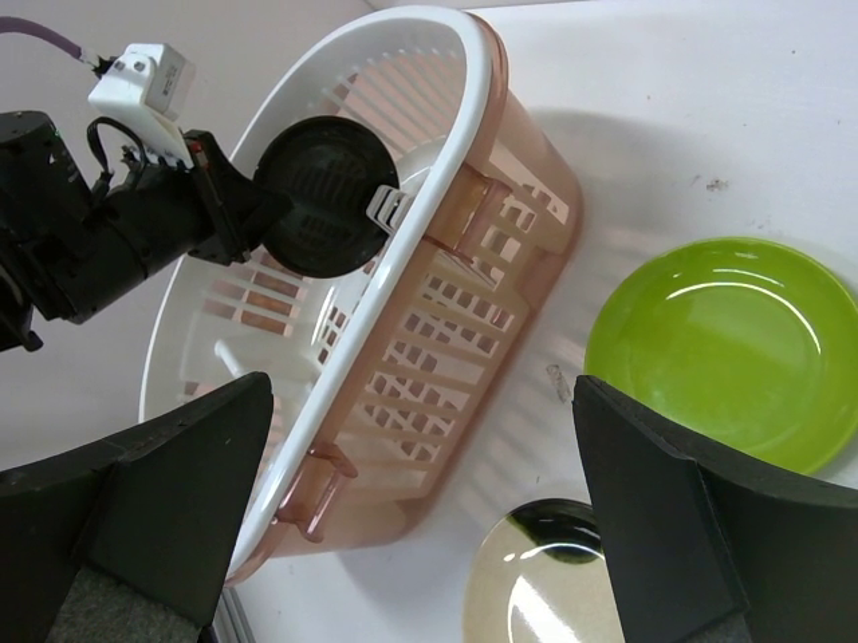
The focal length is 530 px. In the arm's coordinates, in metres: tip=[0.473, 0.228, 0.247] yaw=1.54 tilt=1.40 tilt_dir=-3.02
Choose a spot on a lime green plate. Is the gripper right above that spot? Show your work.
Lime green plate: at (728, 335)
Going straight down, the gripper lands at: (689, 487)
Offset right in the image ≈ 0.042 m
Offset up in the image ≈ 0.080 m
Image right, in the arm's axes = (cos(yaw), sin(yaw)) = (cos(1.54), sin(1.54)) = (0.031, 1.000)
Image up, in the arm's axes = (-sin(yaw), cos(yaw)) = (-1.000, 0.031)
Move = offset right · image right + offset up · image up = 0.042 · (0.031, 1.000) + 0.080 · (-1.000, 0.031) = (-0.079, 0.044) m
Target = tip + move = (0.473, 0.228) + (-0.079, 0.044) = (0.394, 0.272) m
Distance to move = √((-0.079)² + 0.044²) = 0.090 m
Lined up (within 0.02 m)? 0.090 ≥ 0.02, so no
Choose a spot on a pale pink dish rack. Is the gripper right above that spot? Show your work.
Pale pink dish rack: at (385, 358)
Going straight down, the gripper lands at: (689, 487)
Offset right in the image ≈ -0.115 m
Offset up in the image ≈ 0.069 m
Image right, in the arm's axes = (cos(yaw), sin(yaw)) = (cos(1.54), sin(1.54)) = (0.031, 1.000)
Image up, in the arm's axes = (-sin(yaw), cos(yaw)) = (-1.000, 0.031)
Move = offset right · image right + offset up · image up = -0.115 · (0.031, 1.000) + 0.069 · (-1.000, 0.031) = (-0.073, -0.113) m
Target = tip + move = (0.473, 0.228) + (-0.073, -0.113) = (0.400, 0.115) m
Distance to move = √((-0.073)² + (-0.113)²) = 0.135 m
Lined up (within 0.02 m)? 0.135 ≥ 0.02, so no
